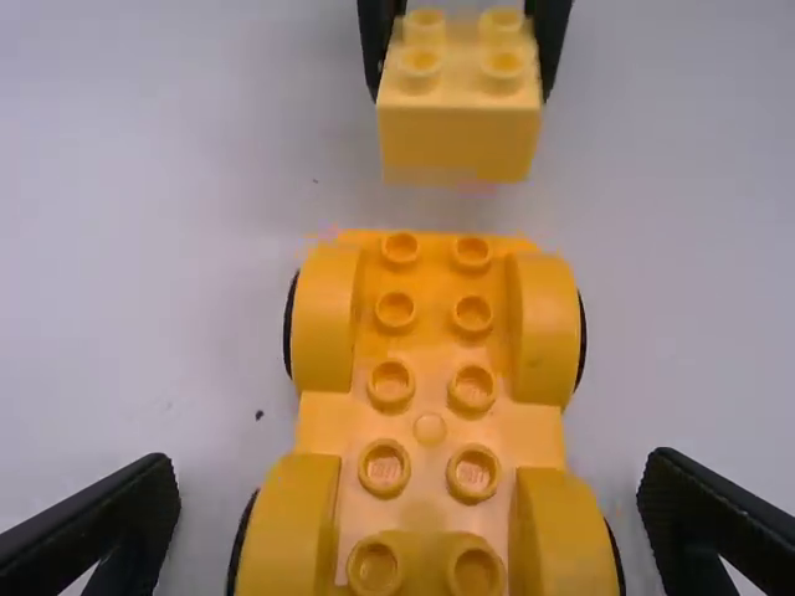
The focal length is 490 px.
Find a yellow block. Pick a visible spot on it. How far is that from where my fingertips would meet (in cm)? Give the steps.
Where the fingertips would meet: pixel (410, 478), depth ≈ 9.5 cm
Yellow block: pixel (460, 92), depth ≈ 9.8 cm
Forward = object depth - fingertip depth = 9.8 - 9.5 = 0.3 cm
Right of the fingertips ≈ 1.0 cm
Down from the fingertips ≈ -7.7 cm
Straight-line distance = √(forward² + right² + down²) = √(0.3² + 1.0² + (-7.7)²) = 7.8 cm
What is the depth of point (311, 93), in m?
0.176
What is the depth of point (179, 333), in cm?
12.5
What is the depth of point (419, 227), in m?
0.144
